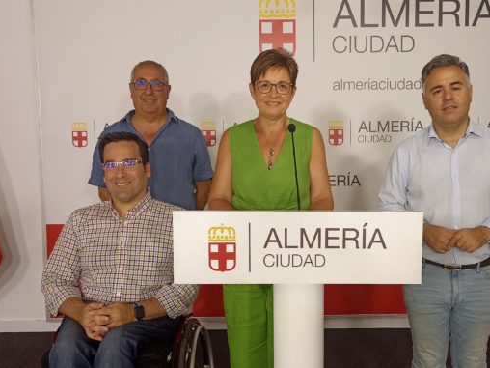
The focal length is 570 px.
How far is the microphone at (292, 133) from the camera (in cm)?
206.6
